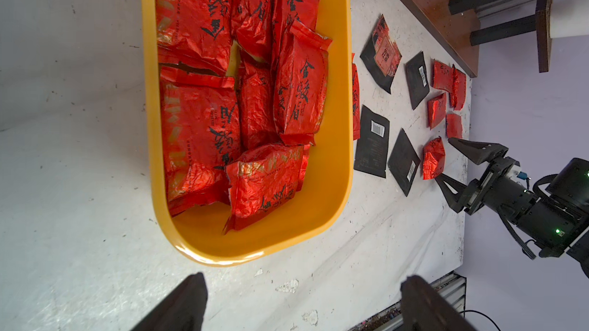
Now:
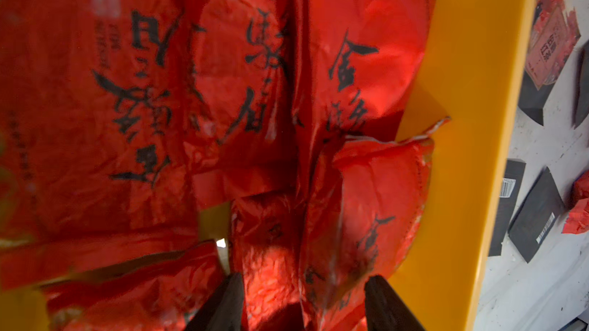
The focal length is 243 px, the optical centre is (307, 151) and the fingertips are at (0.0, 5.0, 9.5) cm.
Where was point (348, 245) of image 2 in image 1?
[295, 70]
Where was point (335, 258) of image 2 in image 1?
[294, 75]
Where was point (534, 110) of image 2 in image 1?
[385, 87]
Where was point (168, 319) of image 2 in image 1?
[213, 107]
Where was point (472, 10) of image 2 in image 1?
[334, 2]
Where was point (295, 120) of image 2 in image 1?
[274, 21]
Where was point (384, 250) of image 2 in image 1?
[312, 82]
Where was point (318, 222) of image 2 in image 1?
[286, 59]
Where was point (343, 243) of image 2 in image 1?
[293, 68]
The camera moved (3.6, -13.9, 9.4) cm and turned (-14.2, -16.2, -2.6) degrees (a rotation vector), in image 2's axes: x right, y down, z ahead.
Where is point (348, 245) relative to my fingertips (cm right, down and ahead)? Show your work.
Match in image 1: (295, 70)
Lens distortion: small
Without the rotation = (295, 70) rotated by (14.2, 16.2, 2.6) degrees = (374, -8)
Parallax in y = -8 − 245 = -253 px
Pixels from centre = -8 − 151 = -159 px
Depth = (focal length × move down − pixels from centre × move ahead) / parallax = (243 × (-13.9) − (-159) × 9.4) / (-253) = (-3377.7 − (-1494.6)) / (-253) = -1883.1 / (-253) = 7.4 cm
Right of the camera ≈ 1.3 cm
Down from the camera ≈ 2.7 cm
From the fingertips = (right, down, depth) − fingertips = (1.3, 2.7, 7.4) − (0.0, 5.0, 9.5) = (1.3, -2.3, -2.1) cm
If I closed now, would that point be between the fingertips? no
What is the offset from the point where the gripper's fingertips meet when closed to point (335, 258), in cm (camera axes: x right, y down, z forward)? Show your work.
Match in image 1: (294, 75)
Lens distortion: small, but non-square pixels can throw off triangulation
Depth by eye ≈ 8.1 cm
Right of the camera ≈ 1.0 cm
Down from the camera ≈ 3.3 cm
From the fingertips = (right, down, depth) − fingertips = (1.0, 3.3, 8.1) − (0.0, 5.0, 9.5) = (1.0, -1.7, -1.4) cm
If I closed now, would that point be between the fingertips? no
